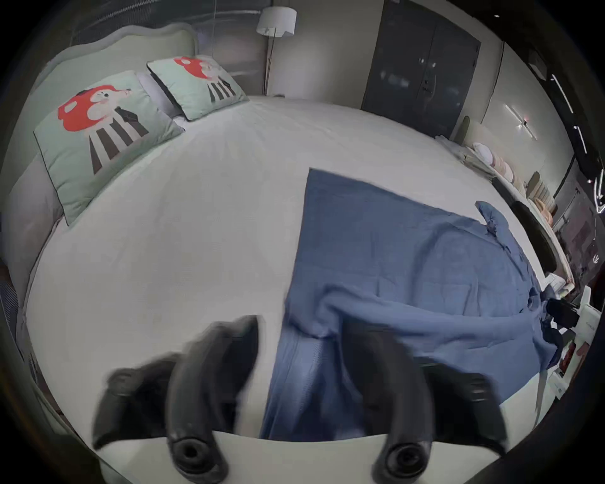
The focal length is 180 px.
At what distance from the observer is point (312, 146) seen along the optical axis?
1.177 feet

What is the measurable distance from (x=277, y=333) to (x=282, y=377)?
37 millimetres

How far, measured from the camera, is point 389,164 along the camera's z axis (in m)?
0.361

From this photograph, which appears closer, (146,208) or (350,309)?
(350,309)

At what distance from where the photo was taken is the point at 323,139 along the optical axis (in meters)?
0.394

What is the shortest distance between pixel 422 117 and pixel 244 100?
247.4 centimetres

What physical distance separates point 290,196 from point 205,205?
0.117 meters

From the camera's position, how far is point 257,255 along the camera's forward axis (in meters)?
0.180

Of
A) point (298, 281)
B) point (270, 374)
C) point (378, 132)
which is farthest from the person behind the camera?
point (378, 132)

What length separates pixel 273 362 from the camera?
0.121 metres

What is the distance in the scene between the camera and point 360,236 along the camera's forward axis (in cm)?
21.0

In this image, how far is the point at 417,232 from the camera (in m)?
0.230

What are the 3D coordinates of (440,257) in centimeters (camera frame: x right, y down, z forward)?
(19.4, 2.3, 20.4)

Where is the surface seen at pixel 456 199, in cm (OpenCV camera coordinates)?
(37.4, -10.2, 32.5)

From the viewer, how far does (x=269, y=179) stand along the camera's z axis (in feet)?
0.861

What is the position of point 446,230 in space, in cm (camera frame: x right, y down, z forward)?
(24.5, -1.9, 24.4)

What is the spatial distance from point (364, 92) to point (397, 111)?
1.723 feet

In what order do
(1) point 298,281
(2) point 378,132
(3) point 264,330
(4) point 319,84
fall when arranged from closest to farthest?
(3) point 264,330, (1) point 298,281, (2) point 378,132, (4) point 319,84

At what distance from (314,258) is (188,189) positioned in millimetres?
219

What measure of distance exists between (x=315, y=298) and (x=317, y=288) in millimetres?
10

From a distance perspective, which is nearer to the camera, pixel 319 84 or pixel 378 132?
pixel 378 132

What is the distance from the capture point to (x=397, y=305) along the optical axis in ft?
0.506

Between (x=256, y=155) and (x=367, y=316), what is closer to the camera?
(x=367, y=316)
